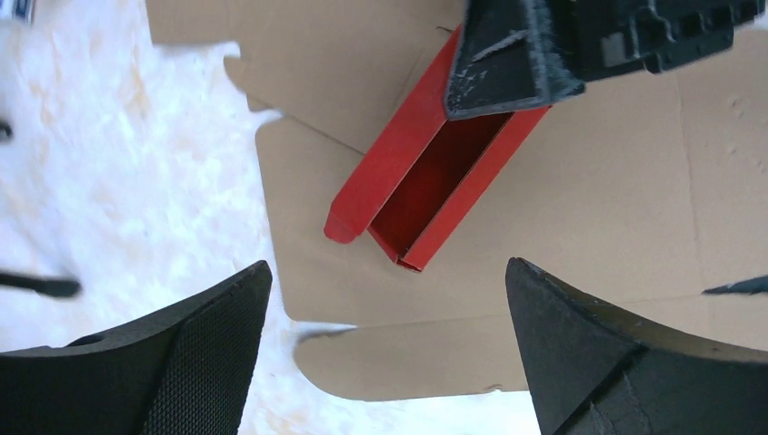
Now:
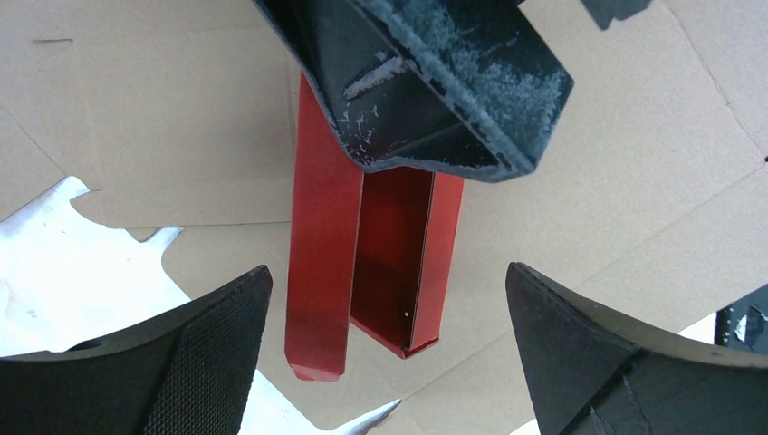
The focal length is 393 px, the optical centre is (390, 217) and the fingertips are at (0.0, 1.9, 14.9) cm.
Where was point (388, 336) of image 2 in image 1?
[390, 242]
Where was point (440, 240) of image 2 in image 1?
[467, 193]
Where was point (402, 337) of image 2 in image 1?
[402, 247]
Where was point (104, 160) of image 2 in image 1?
[264, 43]
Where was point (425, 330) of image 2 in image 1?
[417, 256]
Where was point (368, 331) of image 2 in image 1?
[375, 235]
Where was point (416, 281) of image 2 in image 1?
[433, 220]
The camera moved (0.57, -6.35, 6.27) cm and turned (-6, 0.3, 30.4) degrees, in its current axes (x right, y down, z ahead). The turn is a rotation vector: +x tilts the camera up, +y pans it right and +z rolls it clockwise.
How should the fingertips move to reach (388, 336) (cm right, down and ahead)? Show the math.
Match in image 1: (390, 242)
Lens distortion: small
Corrected for the turn = (390, 242) rotated by (6, -0.3, -30.4) degrees = (390, 200)
Parallax in y = 200 - 336 = -136 px
Pixels from centre = 200 - 217 = -17 px
Depth = (focal length * move down - pixels from centre * move ahead) / parallax = (393 * (-6.35) - (-17) * 6.27) / (-136) = (-2495.55 - (-106.59)) / (-136) = -2388.96 / (-136) = 17.6 cm
Right of the camera = (x - centre x) * depth / focal length = (388 - 390) * 17.6 / 393 = -0.1 cm
Down from the camera = (y - centre y) * depth / focal length = (336 - 217) * 17.6 / 393 = 5.3 cm
From the fingertips = (right, down, depth) - fingertips = (-0.1, 5.3, 17.6) - (0.0, 1.9, 14.9) = (-0.1, 3.4, 2.7) cm
Between the fingers? no
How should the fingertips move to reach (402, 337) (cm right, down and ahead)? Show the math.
Match in image 1: (402, 247)
Lens distortion: small
Corrected for the turn = (402, 247) rotated by (6, -0.3, -30.4) degrees = (403, 198)
Parallax in y = 198 - 337 = -139 px
Pixels from centre = 198 - 217 = -19 px
Depth = (focal length * move down - pixels from centre * move ahead) / parallax = (393 * (-6.35) - (-19) * 6.27) / (-139) = (-2495.55 - (-119.13)) / (-139) = -2376.42 / (-139) = 17.1 cm
Right of the camera = (x - centre x) * depth / focal length = (402 - 390) * 17.1 / 393 = 0.5 cm
Down from the camera = (y - centre y) * depth / focal length = (337 - 217) * 17.1 / 393 = 5.2 cm
From the fingertips = (right, down, depth) - fingertips = (0.5, 5.2, 17.1) - (0.0, 1.9, 14.9) = (0.5, 3.3, 2.2) cm
Between the fingers? no
